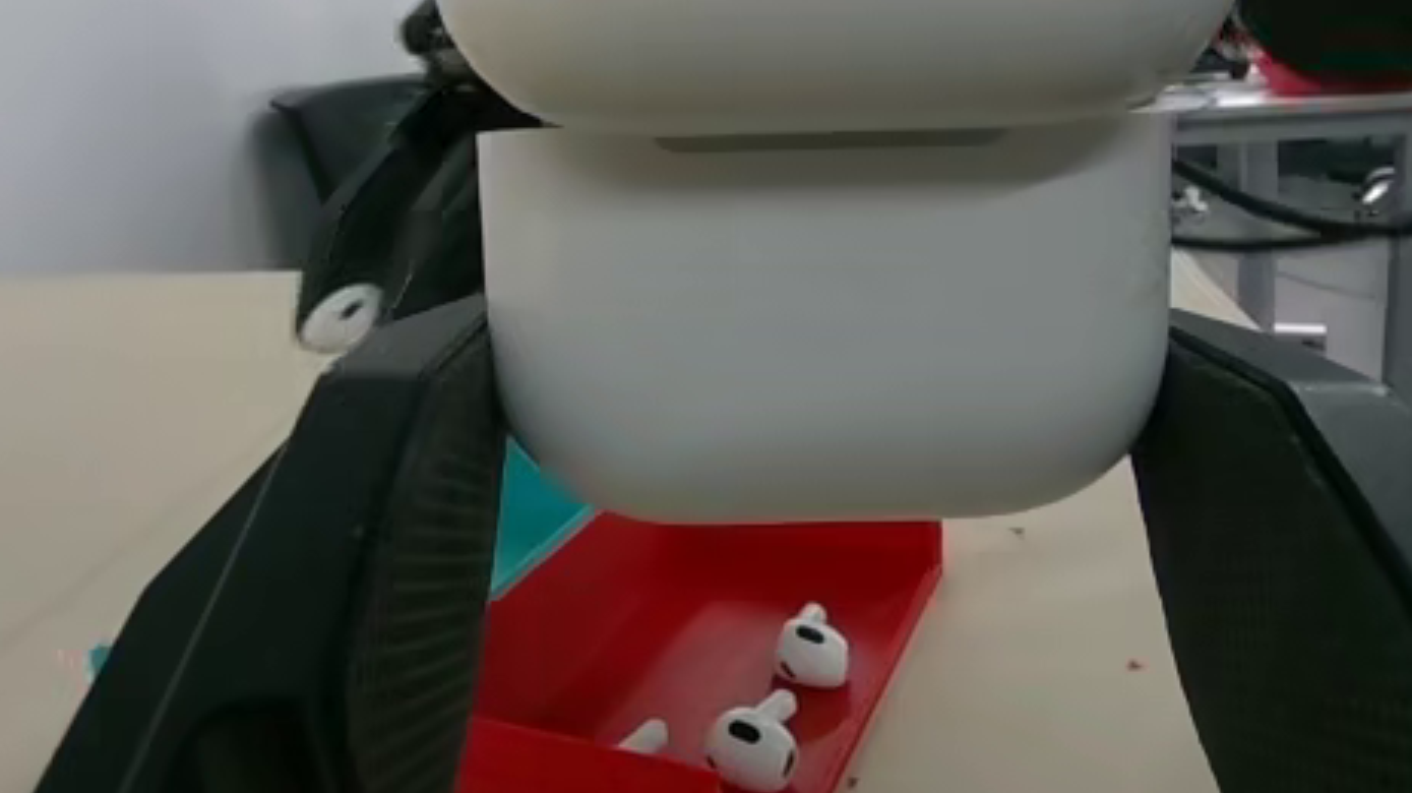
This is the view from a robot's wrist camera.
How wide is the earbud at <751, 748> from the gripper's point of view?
1.9 centimeters
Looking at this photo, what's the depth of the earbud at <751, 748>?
27.2 centimeters
